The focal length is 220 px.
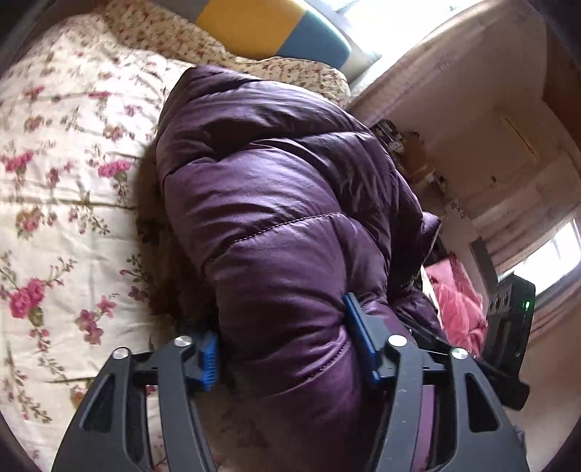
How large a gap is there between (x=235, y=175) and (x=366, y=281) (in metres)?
0.09

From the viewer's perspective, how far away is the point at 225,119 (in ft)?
0.37

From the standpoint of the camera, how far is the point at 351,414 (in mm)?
66

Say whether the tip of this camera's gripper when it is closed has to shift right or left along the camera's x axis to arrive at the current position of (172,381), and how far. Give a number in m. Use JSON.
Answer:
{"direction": "left", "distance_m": 0.037}

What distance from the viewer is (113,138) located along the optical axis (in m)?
0.13

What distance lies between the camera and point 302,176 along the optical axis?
106mm

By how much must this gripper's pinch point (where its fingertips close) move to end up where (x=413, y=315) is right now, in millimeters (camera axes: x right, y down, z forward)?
(103, 26, 29)

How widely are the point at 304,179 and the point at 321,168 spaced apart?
0.02 meters

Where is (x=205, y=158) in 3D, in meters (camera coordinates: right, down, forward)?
(-0.046, -0.045, 0.108)

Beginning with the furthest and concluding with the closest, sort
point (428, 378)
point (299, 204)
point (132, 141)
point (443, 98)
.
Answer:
1. point (443, 98)
2. point (132, 141)
3. point (299, 204)
4. point (428, 378)

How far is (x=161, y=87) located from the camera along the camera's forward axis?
195 mm

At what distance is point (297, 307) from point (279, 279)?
12 millimetres

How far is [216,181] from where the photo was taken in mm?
97

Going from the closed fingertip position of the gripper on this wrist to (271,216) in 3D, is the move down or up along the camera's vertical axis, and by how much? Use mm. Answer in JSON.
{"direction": "up", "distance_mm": 45}

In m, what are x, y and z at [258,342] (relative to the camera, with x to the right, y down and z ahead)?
(-0.012, 0.038, 0.079)

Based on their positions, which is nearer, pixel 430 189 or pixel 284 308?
pixel 284 308

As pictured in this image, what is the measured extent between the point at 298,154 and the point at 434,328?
0.16 m

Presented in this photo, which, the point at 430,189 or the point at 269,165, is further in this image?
the point at 430,189

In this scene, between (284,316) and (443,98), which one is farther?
(443,98)

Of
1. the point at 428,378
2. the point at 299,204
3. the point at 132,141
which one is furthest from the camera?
the point at 132,141

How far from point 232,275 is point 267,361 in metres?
0.04

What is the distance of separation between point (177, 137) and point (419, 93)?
7.010 feet

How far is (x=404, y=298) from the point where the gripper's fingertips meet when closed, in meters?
0.11

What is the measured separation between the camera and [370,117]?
1245 mm

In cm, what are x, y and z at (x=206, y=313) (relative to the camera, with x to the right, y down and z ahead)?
(-4.0, 3.4, 9.9)

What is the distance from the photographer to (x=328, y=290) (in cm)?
9.1

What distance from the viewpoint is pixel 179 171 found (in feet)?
0.35
